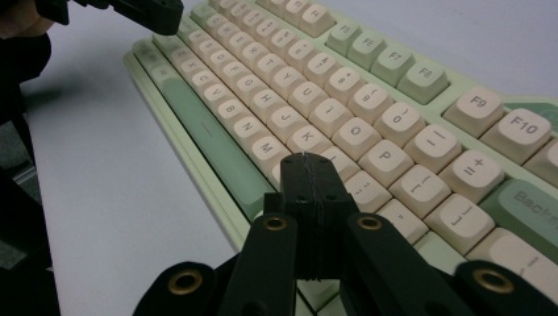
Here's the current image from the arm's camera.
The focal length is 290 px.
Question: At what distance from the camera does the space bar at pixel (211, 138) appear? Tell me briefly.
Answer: The space bar at pixel (211, 138) lies at roughly 0.157 meters from the camera.

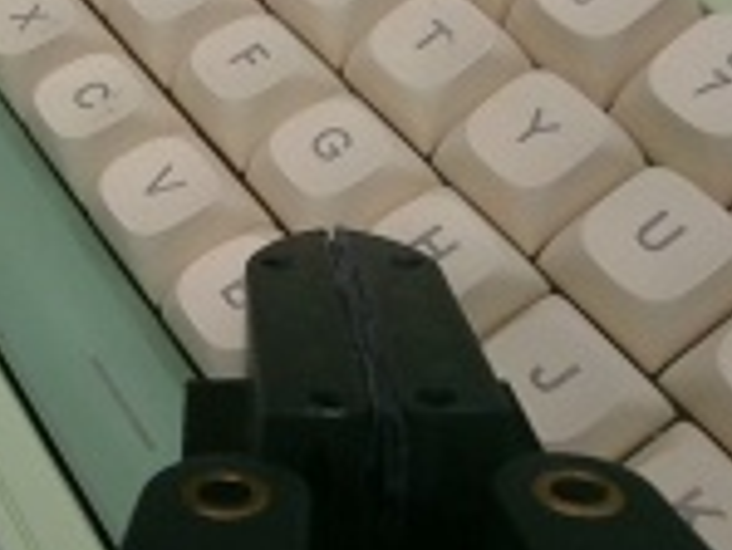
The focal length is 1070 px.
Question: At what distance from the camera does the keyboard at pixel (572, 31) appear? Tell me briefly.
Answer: The keyboard at pixel (572, 31) lies at roughly 0.130 meters from the camera.

